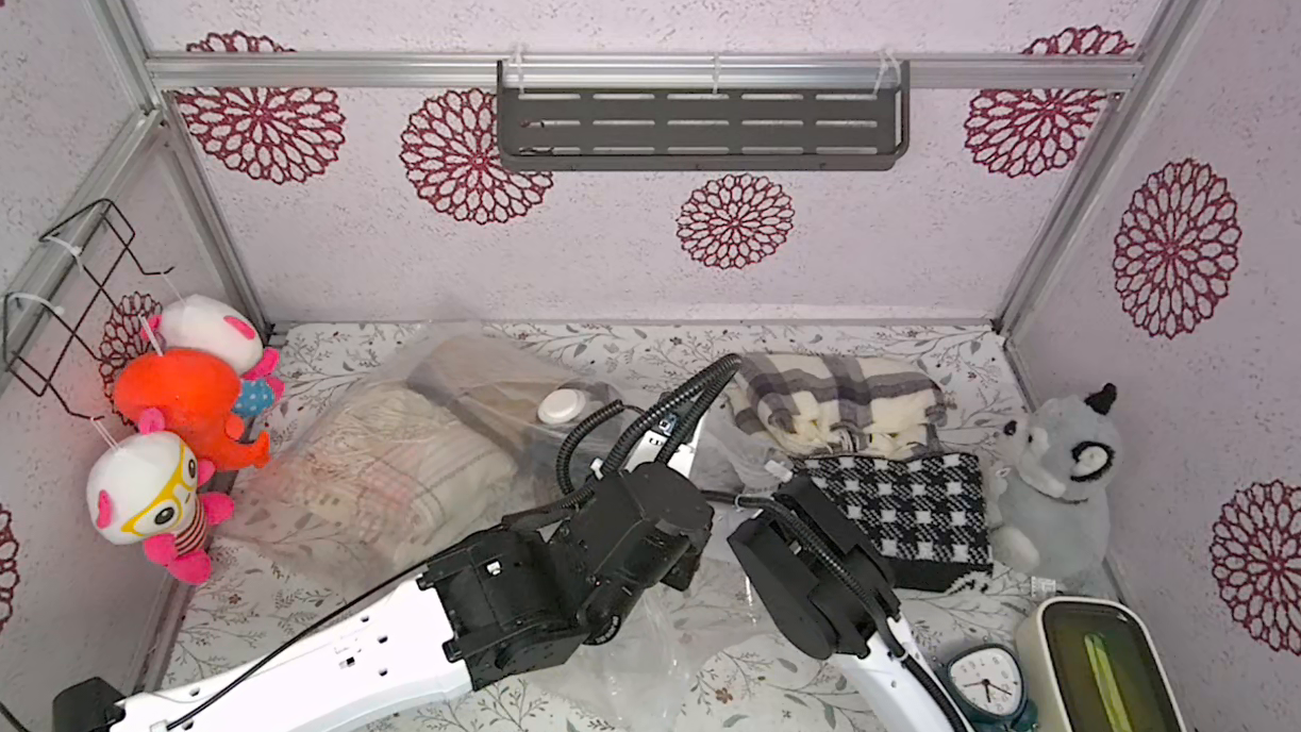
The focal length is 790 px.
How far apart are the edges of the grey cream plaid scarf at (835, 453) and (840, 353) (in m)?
0.152
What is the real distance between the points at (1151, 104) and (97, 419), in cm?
123.2
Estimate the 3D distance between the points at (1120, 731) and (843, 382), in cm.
49.4
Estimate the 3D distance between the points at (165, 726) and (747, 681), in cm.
63.0
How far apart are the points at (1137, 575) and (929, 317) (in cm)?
47.0
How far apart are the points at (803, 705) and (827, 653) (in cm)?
26.4
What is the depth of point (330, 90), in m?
0.978
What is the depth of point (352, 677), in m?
0.431
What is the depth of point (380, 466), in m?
0.962
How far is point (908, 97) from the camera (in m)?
0.920
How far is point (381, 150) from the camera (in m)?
1.044
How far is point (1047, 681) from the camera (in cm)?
82.6
